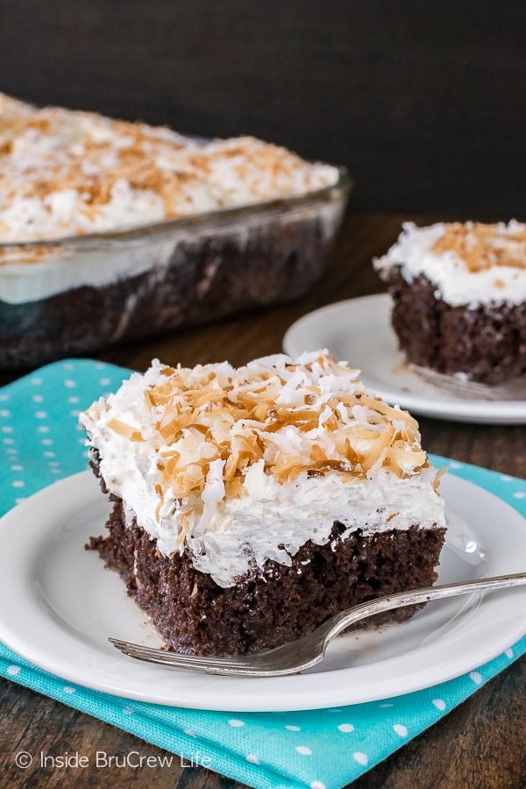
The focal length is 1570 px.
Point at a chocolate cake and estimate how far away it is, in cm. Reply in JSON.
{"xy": [259, 499], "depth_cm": 40.2}
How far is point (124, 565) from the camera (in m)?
0.458
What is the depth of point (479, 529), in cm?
46.7
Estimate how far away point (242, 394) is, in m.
0.448
